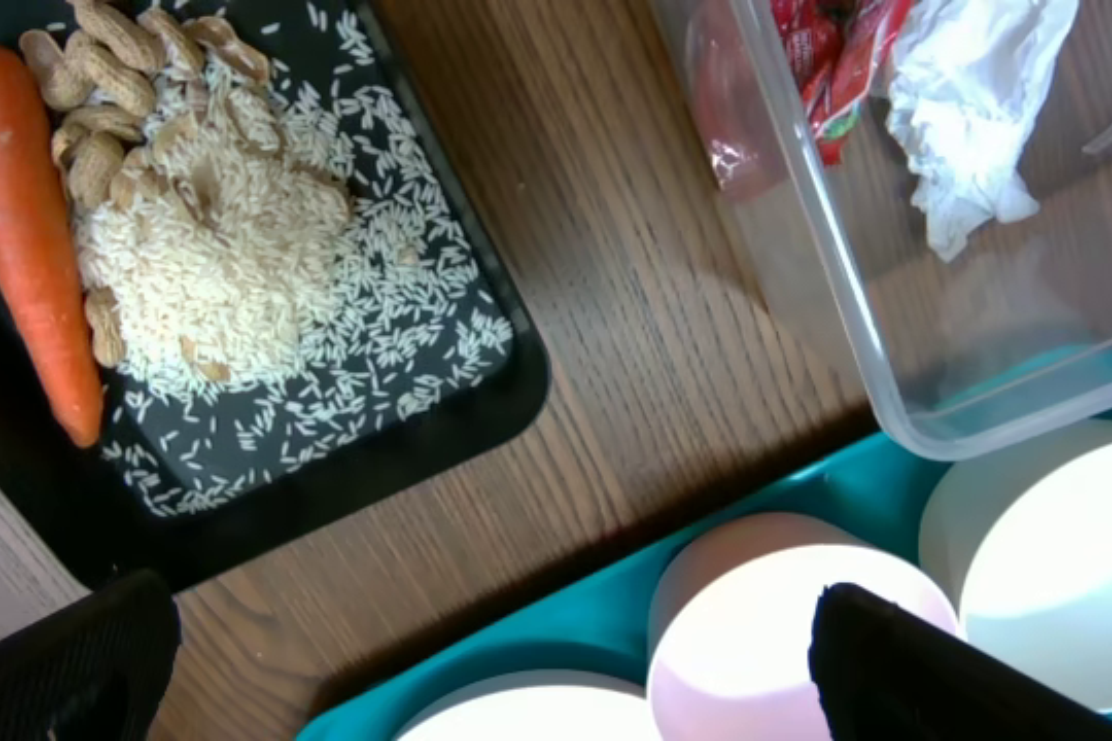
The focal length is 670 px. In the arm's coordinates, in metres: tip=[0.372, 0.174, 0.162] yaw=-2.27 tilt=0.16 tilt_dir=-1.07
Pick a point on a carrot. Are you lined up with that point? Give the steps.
Carrot: at (21, 227)
Spot straight below the gripper: (469, 329)
Gap right in the picture ≈ -0.144 m
Gap up in the picture ≈ 0.039 m
Picture right, in the arm's axes = (cos(yaw), sin(yaw)) = (cos(-2.27), sin(-2.27)) = (-0.644, -0.765)
Picture up, in the arm's axes = (-sin(yaw), cos(yaw)) = (0.765, -0.644)
Move = gap right * picture right + gap up * picture up = -0.144 * (-0.644, -0.765) + 0.039 * (0.765, -0.644) = (0.123, 0.085) m
New position = tip + move = (0.372, 0.174) + (0.123, 0.085) = (0.495, 0.259) m
Length of the move = sqrt(0.123^2 + 0.085^2) = 0.150 m
Lined up (within 0.02 m)? 0.150 >= 0.02, so no
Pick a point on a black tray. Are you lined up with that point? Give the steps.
Black tray: at (452, 392)
Spot straight below the gripper: (469, 329)
Gap right in the picture ≈ -0.007 m
Gap up in the picture ≈ -0.026 m
Picture right, in the arm's axes = (cos(yaw), sin(yaw)) = (cos(-2.27), sin(-2.27)) = (-0.644, -0.765)
Picture up, in the arm's axes = (-sin(yaw), cos(yaw)) = (0.765, -0.644)
Move = gap right * picture right + gap up * picture up = -0.007 * (-0.644, -0.765) + (-0.026) * (0.765, -0.644) = (-0.015, 0.022) m
New position = tip + move = (0.372, 0.174) + (-0.015, 0.022) = (0.357, 0.196) m
Length of the move = sqrt((-0.015)^2 + 0.022^2) = 0.027 m
Lined up (within 0.02 m)? 0.027 >= 0.02, so no
